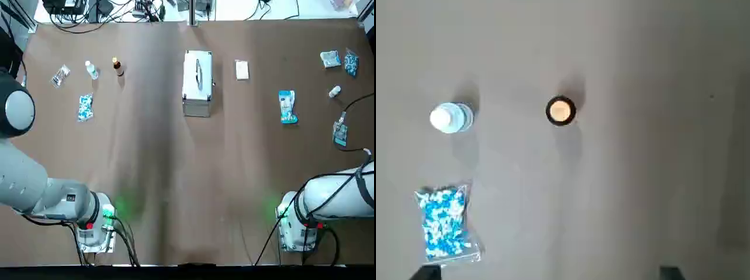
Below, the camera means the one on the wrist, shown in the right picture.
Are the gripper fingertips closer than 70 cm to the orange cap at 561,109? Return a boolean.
true
